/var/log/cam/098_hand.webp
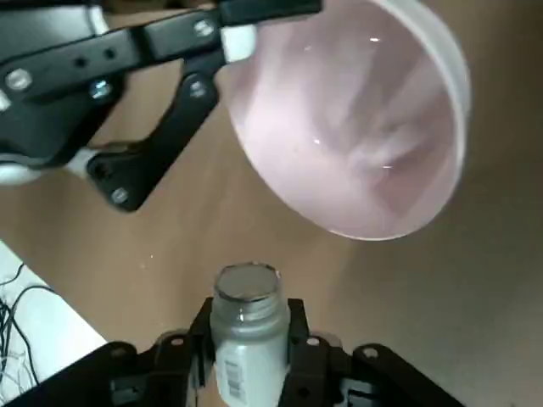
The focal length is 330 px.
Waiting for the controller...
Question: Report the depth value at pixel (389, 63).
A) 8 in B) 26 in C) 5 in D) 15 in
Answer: A) 8 in

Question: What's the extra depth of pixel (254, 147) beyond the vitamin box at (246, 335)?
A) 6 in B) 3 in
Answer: B) 3 in

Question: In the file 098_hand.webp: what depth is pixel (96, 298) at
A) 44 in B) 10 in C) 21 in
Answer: C) 21 in

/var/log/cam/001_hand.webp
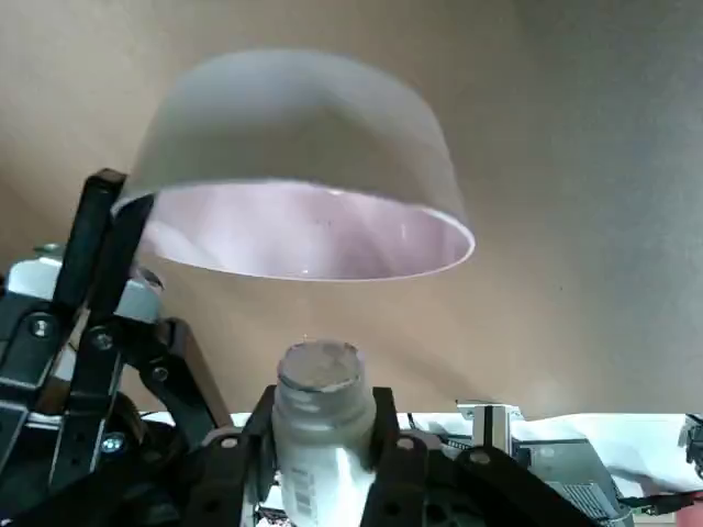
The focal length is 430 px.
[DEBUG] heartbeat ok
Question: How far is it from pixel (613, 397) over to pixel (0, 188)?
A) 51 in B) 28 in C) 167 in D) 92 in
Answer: B) 28 in

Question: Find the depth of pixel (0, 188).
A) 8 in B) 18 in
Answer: B) 18 in

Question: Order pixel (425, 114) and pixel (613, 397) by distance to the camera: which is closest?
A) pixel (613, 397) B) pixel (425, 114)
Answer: B) pixel (425, 114)

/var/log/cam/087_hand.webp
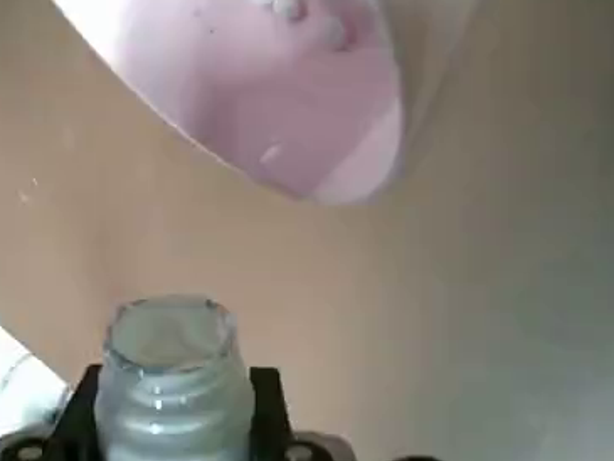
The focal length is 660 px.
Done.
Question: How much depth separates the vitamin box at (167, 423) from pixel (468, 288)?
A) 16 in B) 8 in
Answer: B) 8 in

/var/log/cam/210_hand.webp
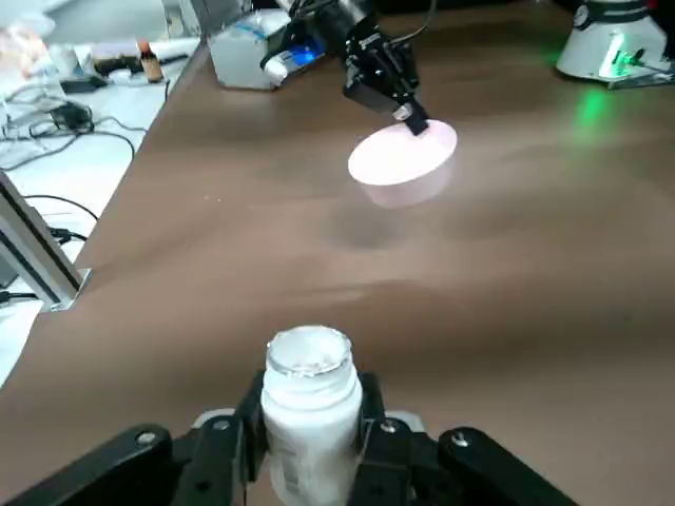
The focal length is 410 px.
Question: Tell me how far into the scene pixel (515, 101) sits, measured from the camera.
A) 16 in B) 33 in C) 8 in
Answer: B) 33 in

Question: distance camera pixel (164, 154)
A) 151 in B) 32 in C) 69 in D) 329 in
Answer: B) 32 in

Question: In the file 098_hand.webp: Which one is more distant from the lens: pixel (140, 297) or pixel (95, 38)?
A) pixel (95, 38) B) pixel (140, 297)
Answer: B) pixel (140, 297)

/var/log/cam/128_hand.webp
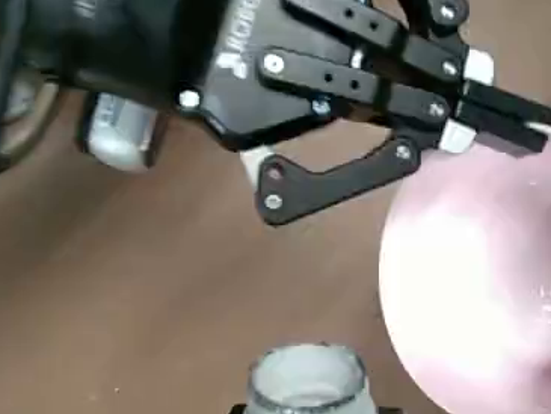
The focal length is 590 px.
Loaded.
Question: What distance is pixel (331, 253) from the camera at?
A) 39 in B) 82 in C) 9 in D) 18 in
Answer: D) 18 in

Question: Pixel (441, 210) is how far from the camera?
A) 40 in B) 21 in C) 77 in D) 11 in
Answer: D) 11 in

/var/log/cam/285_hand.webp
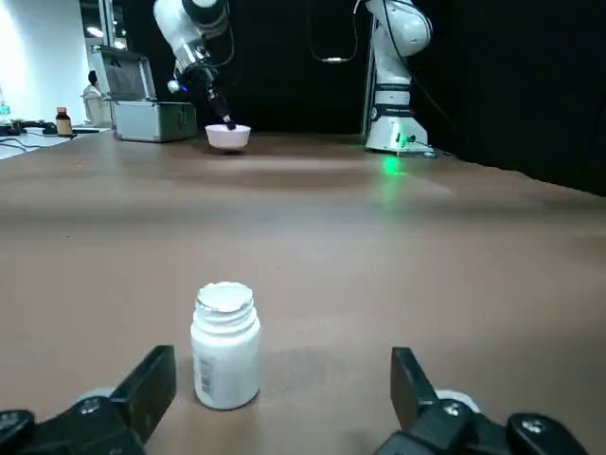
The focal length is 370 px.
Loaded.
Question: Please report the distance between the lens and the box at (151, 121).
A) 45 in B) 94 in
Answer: A) 45 in

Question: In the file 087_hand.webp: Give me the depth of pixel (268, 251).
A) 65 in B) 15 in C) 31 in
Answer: B) 15 in

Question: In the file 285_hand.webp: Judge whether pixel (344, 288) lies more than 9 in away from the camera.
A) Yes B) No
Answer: A) Yes

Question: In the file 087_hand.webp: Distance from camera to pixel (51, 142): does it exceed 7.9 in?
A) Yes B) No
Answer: A) Yes

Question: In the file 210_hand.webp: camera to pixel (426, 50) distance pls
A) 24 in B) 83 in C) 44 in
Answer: C) 44 in

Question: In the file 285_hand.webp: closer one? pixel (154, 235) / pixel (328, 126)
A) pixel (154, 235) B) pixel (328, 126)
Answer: A) pixel (154, 235)

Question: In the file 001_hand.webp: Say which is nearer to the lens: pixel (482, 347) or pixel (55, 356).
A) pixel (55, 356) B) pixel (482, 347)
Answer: A) pixel (55, 356)

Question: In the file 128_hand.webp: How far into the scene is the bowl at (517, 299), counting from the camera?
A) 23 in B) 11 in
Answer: B) 11 in

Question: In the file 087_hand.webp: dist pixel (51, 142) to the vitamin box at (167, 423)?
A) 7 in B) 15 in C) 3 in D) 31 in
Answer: B) 15 in

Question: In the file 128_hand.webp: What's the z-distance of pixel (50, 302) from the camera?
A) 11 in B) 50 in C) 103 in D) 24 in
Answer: D) 24 in

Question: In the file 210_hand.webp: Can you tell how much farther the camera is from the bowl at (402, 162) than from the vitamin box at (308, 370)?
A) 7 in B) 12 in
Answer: B) 12 in

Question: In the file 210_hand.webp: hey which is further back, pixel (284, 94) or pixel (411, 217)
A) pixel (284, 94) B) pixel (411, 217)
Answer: A) pixel (284, 94)

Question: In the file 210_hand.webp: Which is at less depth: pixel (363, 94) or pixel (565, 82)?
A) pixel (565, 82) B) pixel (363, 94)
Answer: B) pixel (363, 94)

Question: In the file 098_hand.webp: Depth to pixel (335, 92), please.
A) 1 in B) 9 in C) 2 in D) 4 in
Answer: B) 9 in

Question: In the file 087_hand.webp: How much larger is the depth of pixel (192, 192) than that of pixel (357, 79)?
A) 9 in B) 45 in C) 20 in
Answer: A) 9 in

